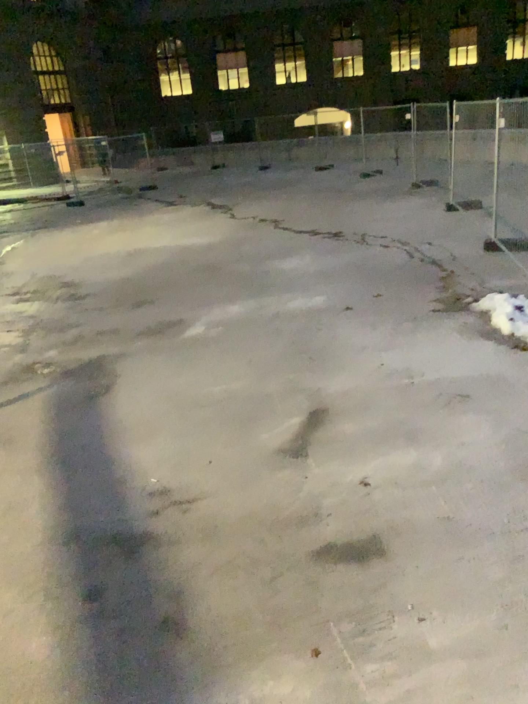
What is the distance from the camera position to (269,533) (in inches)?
126

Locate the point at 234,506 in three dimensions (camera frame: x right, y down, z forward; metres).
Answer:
(-0.17, 0.95, 3.46)

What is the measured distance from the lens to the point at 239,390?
15.6 ft

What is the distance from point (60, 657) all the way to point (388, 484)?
6.38 ft

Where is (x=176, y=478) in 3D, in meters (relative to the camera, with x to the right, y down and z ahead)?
(-0.56, 0.86, 3.77)

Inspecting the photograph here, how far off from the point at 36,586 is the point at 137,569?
52 centimetres

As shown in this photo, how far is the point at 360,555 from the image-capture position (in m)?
2.99

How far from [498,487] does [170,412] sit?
2406mm

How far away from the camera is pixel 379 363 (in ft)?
16.1

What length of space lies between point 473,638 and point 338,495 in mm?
1111

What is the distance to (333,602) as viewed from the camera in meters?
2.75

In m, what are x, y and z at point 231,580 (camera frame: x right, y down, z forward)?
(-0.16, 1.18, 2.93)

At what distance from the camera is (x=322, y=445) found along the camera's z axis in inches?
155

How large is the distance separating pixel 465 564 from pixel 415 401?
1.57m

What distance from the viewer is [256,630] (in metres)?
2.65

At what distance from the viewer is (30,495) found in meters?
3.72

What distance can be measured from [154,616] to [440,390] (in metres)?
2.64

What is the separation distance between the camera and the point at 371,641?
100.0 inches
